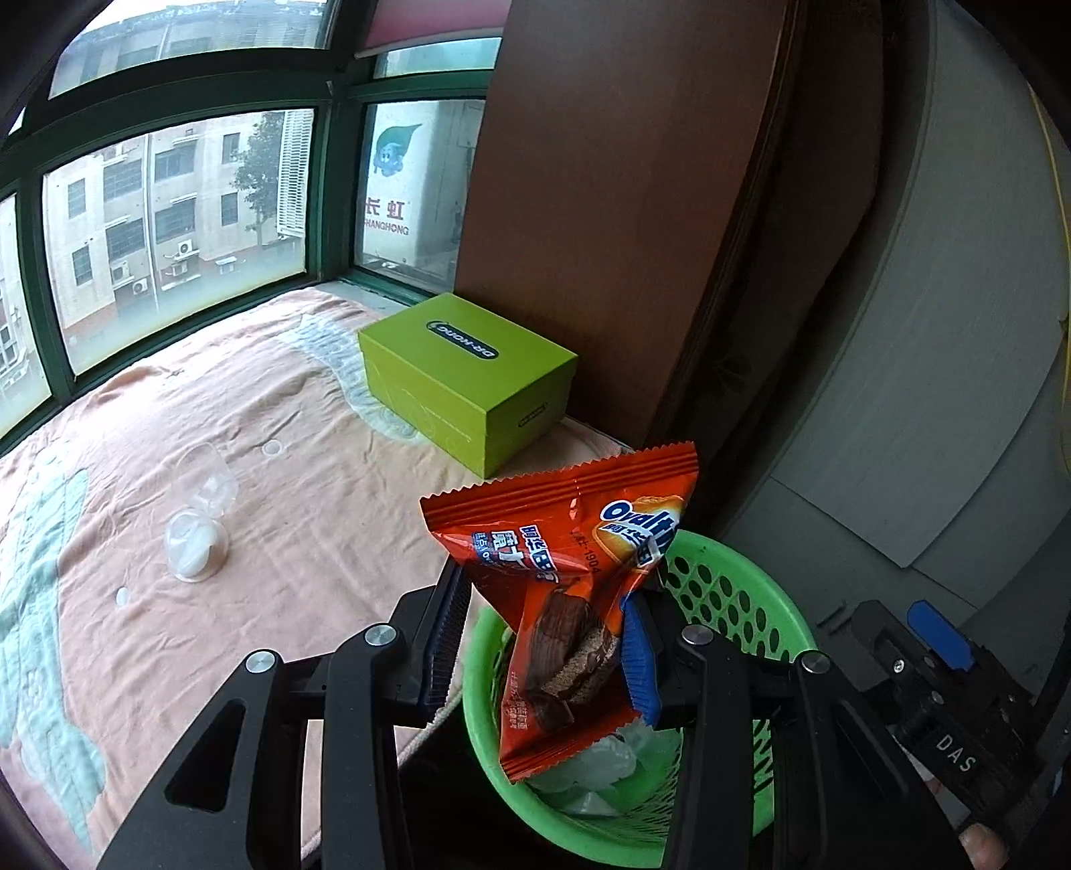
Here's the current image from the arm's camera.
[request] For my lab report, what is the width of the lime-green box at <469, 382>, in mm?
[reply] roughly 157 millimetres
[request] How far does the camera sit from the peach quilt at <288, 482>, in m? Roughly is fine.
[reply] roughly 0.35 metres
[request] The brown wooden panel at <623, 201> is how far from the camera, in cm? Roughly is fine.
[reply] roughly 34 centimetres
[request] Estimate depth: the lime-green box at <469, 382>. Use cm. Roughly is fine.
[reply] roughly 37 centimetres
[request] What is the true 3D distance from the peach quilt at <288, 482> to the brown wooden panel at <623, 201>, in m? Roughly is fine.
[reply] roughly 0.43 metres
